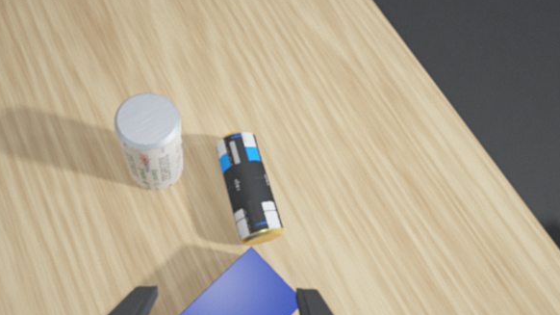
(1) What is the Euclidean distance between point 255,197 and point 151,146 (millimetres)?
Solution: 133
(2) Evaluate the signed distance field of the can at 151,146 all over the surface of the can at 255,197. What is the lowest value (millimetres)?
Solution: 43
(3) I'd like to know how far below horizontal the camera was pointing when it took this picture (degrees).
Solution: 62
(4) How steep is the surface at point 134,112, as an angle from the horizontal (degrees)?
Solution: 0
